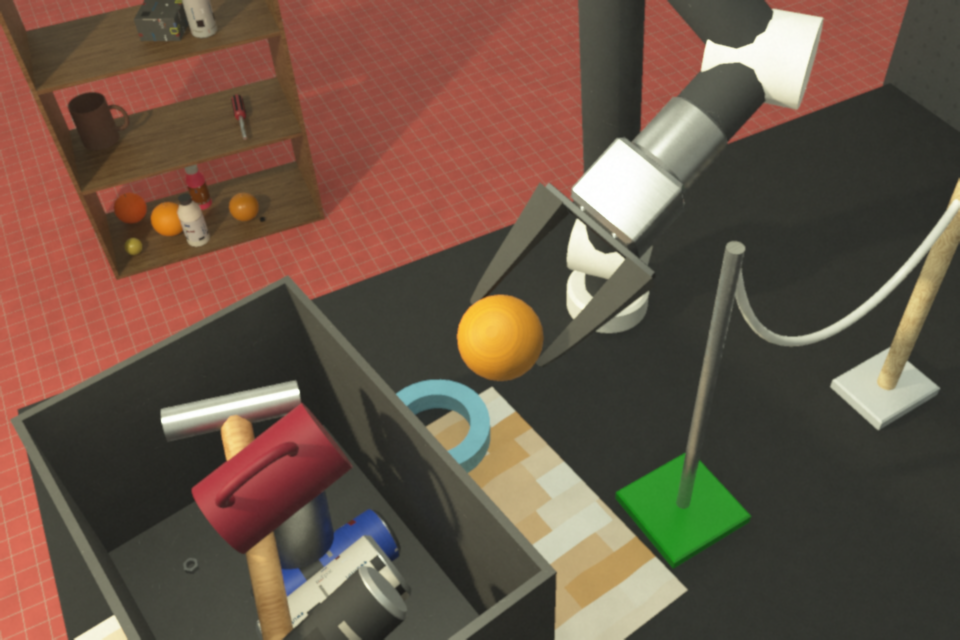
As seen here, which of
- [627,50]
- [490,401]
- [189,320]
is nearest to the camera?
[627,50]

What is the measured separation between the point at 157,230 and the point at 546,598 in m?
1.883

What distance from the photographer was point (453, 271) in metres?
1.200

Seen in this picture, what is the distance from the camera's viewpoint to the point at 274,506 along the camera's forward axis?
29.80 inches

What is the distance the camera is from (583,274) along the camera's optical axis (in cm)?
113.7

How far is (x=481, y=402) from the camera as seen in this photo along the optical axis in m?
1.030

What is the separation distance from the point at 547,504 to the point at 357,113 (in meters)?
1.930

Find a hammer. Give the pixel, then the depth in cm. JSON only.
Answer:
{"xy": [236, 439], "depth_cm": 79.2}

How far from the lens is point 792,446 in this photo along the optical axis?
3.299 feet

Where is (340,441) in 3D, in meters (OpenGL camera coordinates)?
(-0.146, -0.127, -1.018)

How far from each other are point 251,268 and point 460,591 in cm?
153.5

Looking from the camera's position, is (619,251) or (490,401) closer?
(619,251)

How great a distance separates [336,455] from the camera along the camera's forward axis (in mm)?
765

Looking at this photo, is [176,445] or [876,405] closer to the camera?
[176,445]

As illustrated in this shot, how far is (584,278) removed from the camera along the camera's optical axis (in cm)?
113.3

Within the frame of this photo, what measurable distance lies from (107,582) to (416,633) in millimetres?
299

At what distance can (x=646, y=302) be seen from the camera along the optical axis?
1.117m

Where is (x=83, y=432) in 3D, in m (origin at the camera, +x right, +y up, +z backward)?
(-0.342, -0.097, -0.842)
